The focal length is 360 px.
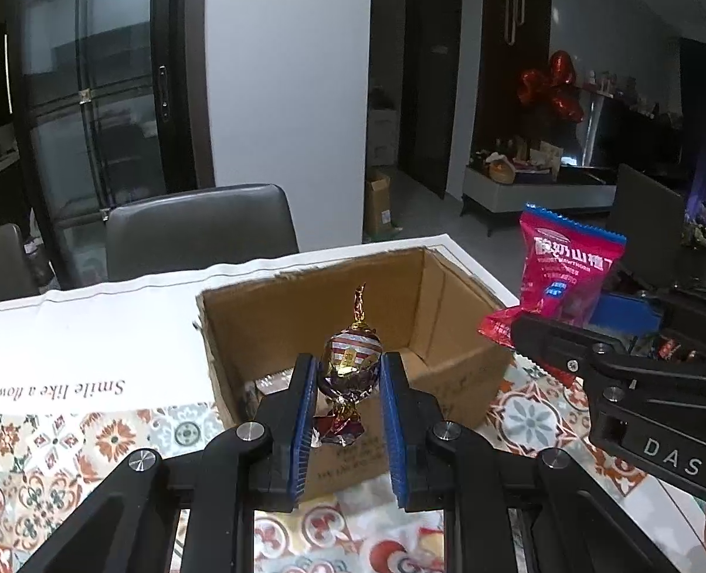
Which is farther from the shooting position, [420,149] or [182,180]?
[420,149]

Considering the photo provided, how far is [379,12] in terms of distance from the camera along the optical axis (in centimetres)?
289.8

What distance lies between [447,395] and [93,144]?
1.510m

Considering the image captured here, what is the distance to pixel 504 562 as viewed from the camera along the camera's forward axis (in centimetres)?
4.3

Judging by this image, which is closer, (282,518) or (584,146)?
(282,518)

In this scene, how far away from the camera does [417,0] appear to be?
8.076 ft

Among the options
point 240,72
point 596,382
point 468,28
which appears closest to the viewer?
point 596,382

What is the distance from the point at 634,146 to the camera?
2620mm

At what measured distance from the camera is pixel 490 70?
2.033 metres

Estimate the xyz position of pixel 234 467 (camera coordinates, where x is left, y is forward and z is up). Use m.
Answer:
(0.024, 0.065, -0.038)

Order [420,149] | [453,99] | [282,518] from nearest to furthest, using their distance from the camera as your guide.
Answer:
[282,518]
[453,99]
[420,149]

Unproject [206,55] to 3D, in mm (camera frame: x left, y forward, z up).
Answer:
(499, 971, 785)

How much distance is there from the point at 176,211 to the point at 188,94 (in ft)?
2.355

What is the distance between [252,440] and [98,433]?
1.266ft

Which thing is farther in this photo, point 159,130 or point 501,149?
point 501,149

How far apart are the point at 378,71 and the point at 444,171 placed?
150.6 centimetres

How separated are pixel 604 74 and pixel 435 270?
3.415 meters

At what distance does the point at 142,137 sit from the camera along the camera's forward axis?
1139 millimetres

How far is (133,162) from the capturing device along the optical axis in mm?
1182

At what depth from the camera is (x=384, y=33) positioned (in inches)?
118.93

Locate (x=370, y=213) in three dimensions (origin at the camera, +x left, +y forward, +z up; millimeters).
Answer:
(-80, 1582, 324)

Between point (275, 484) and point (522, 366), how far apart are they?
442 millimetres

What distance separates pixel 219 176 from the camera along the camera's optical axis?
1.245 metres
